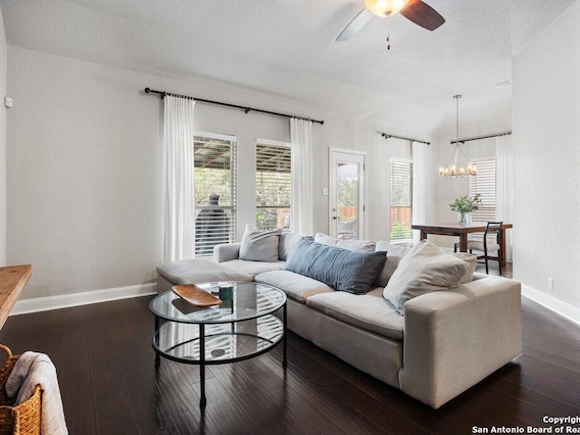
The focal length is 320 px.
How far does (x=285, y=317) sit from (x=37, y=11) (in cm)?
374

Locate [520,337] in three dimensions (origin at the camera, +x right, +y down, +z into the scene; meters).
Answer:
(1.65, 0.86, 2.35)

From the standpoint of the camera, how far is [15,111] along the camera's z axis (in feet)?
11.0

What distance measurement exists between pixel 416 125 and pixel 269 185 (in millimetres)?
3981

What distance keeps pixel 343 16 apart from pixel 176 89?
232 centimetres

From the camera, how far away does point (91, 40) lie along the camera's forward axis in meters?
3.51

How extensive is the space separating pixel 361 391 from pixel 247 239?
8.49 feet

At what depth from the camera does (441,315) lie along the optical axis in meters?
1.80

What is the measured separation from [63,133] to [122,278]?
1.82 m

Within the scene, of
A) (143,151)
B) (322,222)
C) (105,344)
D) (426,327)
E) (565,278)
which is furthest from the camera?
(322,222)

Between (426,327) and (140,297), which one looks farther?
(140,297)

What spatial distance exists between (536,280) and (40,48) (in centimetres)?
625

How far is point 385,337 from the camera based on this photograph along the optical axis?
2.04m

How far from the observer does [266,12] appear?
3.32 meters

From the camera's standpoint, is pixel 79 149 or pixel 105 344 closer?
pixel 105 344

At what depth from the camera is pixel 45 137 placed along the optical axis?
352 cm

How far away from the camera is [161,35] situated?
3640mm

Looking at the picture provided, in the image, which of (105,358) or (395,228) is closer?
(105,358)

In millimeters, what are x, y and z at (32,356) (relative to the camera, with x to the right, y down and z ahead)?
(-1021, 552, 1259)

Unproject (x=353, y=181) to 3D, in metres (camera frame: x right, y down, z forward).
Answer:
(1.24, -0.71, 6.32)

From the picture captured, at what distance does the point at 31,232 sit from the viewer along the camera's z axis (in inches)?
136

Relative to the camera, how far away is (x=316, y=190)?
574 cm

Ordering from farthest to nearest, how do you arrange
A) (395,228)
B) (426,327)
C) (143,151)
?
1. (395,228)
2. (143,151)
3. (426,327)
